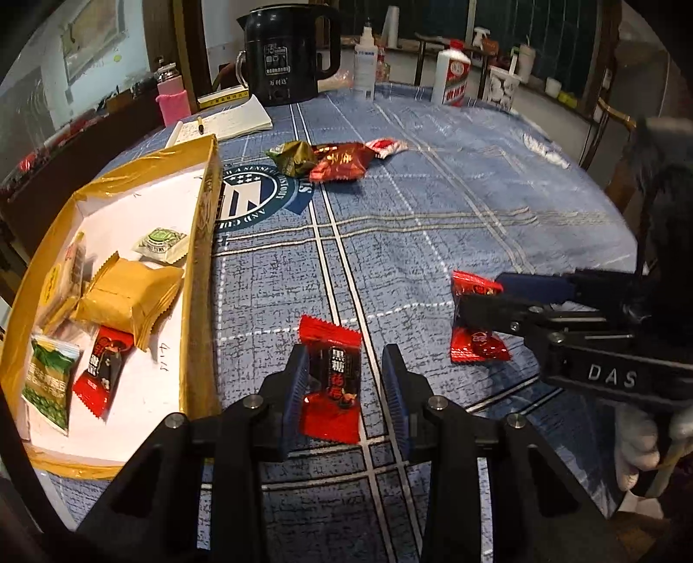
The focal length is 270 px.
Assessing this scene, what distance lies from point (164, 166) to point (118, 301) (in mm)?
212

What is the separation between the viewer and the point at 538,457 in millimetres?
48

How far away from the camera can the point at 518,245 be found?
19.9cm

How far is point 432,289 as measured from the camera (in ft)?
0.547

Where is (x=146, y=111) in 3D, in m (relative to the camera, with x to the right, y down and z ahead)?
(-0.952, -0.839, 0.809)

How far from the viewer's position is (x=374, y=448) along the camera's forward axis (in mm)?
109

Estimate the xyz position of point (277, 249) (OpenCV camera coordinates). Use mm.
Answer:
(-47, -26, 185)

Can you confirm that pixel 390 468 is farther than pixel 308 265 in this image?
No

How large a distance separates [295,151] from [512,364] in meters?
0.246

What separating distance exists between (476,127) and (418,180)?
0.302 meters

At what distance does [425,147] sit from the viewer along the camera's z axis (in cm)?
30.7

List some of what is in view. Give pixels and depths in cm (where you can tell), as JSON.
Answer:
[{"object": "gold tray", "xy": [201, 277], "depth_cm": 13.7}, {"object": "yellow pack", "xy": [130, 299], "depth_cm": 11.6}, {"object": "red snack packet", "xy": [331, 381], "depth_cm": 11.4}, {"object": "black kettle", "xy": [286, 52]}]

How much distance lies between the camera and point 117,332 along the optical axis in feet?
0.397

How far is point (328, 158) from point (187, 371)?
0.204m

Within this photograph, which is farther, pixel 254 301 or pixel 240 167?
pixel 240 167

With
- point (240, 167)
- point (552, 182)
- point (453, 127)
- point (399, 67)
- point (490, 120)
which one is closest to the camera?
point (240, 167)

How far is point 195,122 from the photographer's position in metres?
0.397

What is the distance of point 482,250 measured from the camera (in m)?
0.191
